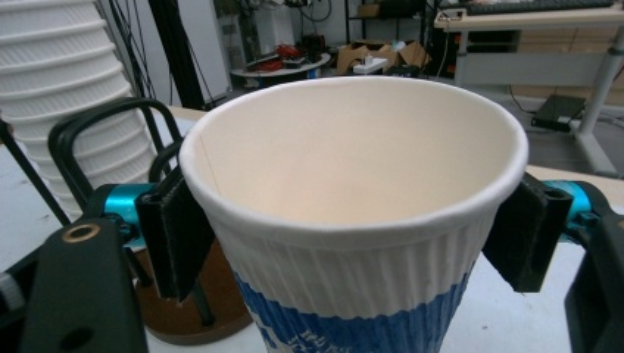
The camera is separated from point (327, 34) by 335 cm.
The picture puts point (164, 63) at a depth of 151 cm.
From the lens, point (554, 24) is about 101 cm away.
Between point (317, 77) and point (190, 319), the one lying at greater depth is point (317, 77).
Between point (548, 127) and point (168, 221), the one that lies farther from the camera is point (548, 127).
